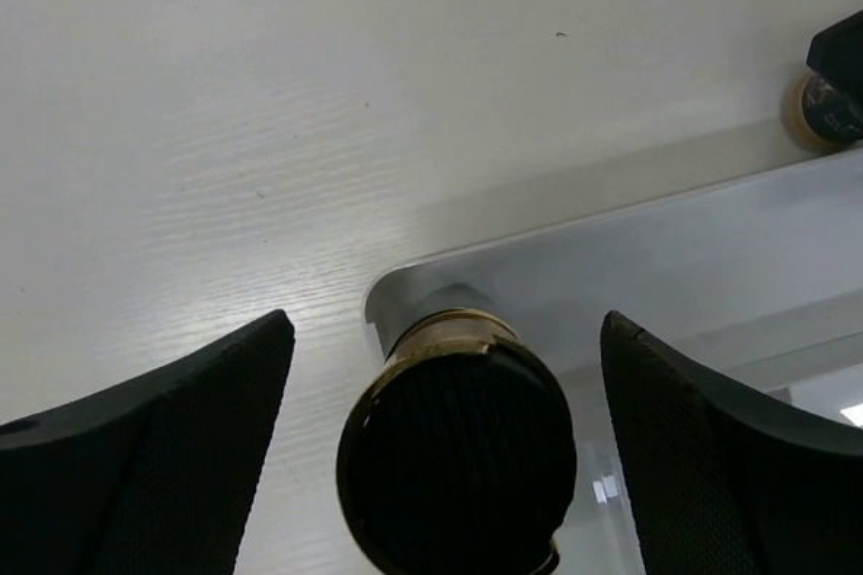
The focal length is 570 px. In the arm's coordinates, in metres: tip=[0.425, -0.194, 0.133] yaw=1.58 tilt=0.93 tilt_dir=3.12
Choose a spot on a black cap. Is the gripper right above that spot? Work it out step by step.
Black cap: pixel (456, 462)
Where the gripper would land: (442, 319)
Error right in the picture: about 0.002 m
Error up in the picture: about -0.020 m
Picture right, in the arm's axes = (cos(yaw), sin(yaw)) = (cos(1.58), sin(1.58)) = (-0.009, 1.000)
Picture up, in the arm's axes = (-sin(yaw), cos(yaw)) = (-1.000, -0.009)
Move = error right * picture right + error up * picture up = 0.002 * (-0.009, 1.000) + (-0.020) * (-1.000, -0.009) = (0.020, 0.002) m
New position = tip + move = (0.425, -0.194) + (0.020, 0.002) = (0.445, -0.192) m
Distance to move = sqrt(0.020^2 + 0.002^2) = 0.02010 m
Lined up (within 0.02 m)? 0.02010 >= 0.02, so no
